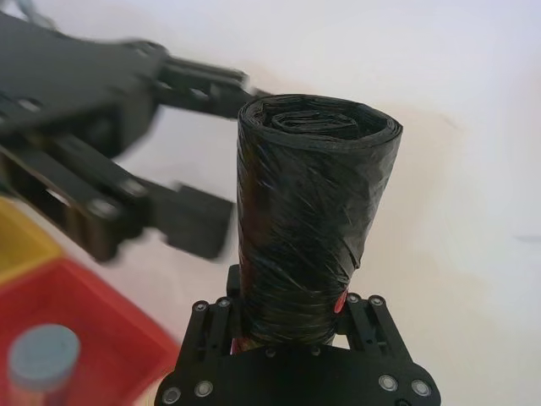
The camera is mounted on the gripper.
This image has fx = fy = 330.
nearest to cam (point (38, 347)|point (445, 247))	Point (445, 247).
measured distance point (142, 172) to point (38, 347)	16.9 centimetres.
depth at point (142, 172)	30.2 centimetres.
